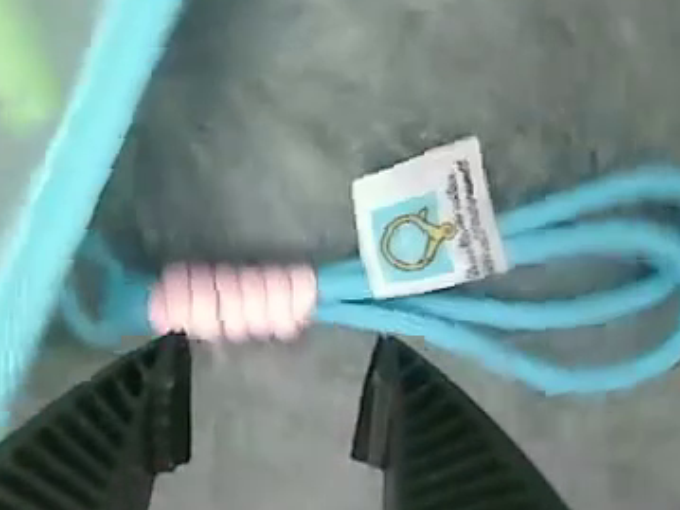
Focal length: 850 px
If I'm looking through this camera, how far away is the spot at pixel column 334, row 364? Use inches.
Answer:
Approx. 7.9 in
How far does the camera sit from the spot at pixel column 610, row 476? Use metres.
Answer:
Approx. 0.217 m
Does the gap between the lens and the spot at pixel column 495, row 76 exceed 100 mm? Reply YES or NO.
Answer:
YES
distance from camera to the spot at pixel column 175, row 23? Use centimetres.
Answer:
Approx. 17.7 cm
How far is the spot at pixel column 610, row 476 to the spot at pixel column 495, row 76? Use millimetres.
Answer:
Approx. 103 mm
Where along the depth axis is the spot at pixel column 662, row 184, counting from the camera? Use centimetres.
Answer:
Approx. 19.1 cm
